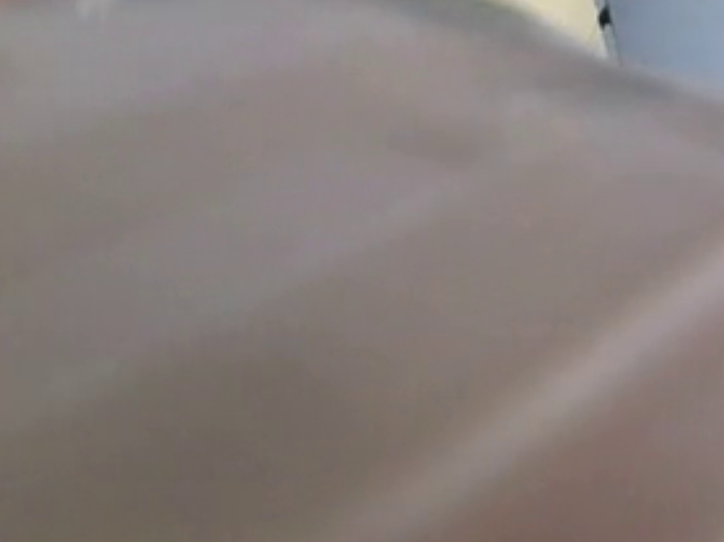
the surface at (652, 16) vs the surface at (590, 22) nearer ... The surface at (590, 22).
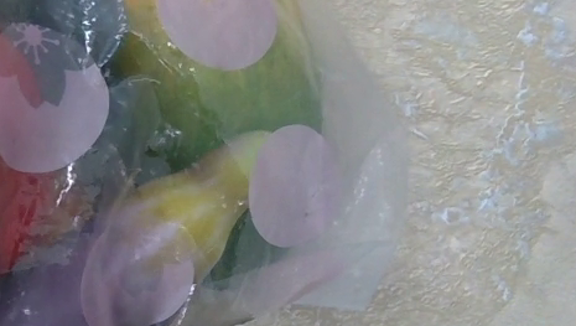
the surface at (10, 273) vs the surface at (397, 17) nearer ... The surface at (10, 273).
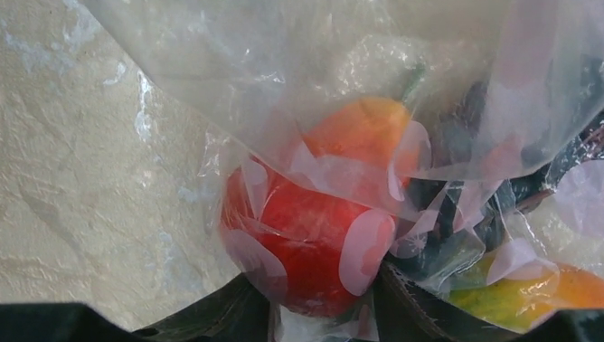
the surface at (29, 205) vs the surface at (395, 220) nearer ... The surface at (395, 220).
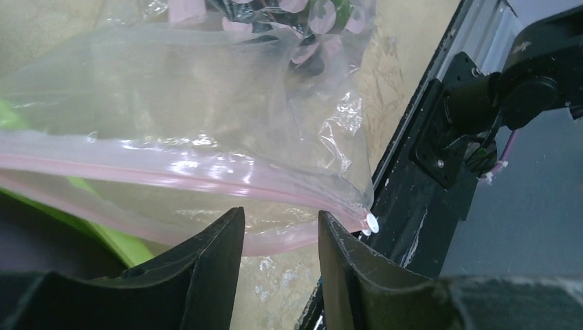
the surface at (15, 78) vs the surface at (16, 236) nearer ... The surface at (16, 236).
